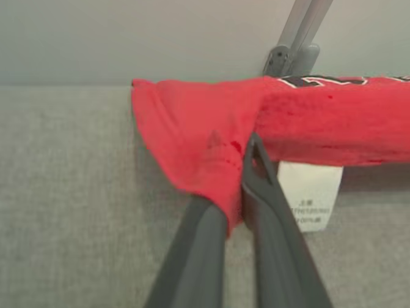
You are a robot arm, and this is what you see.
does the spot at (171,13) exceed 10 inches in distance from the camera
Yes.
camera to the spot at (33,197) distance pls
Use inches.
5.0 inches.
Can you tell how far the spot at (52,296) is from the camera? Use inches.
4.2 inches.
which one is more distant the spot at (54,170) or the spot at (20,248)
The spot at (54,170).
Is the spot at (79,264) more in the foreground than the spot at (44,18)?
Yes.
